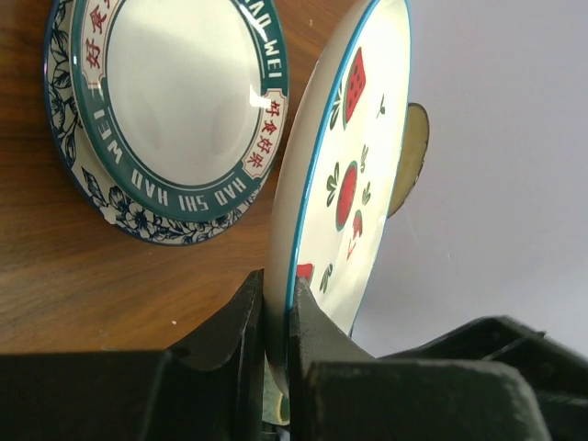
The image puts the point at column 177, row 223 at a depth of 28 centimetres.
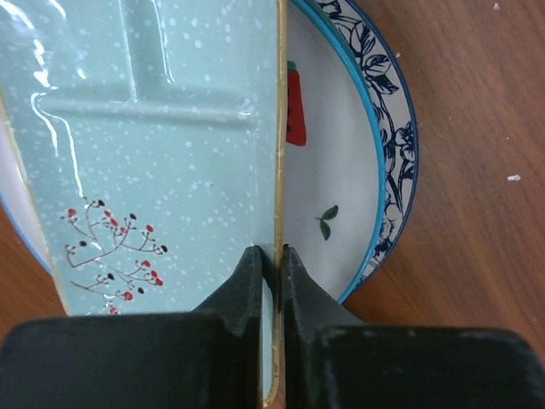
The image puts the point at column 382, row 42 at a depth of 15 centimetres.
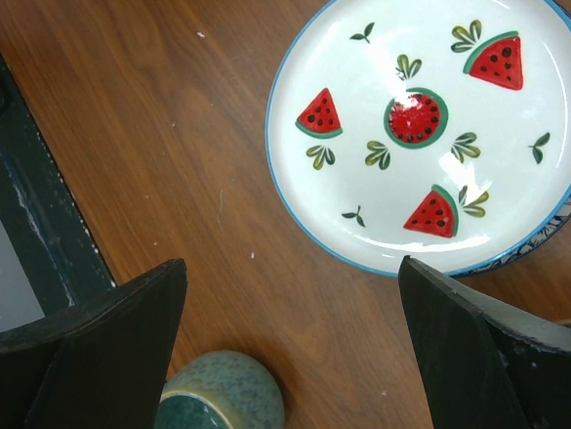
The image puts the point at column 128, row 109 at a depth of 40 centimetres.
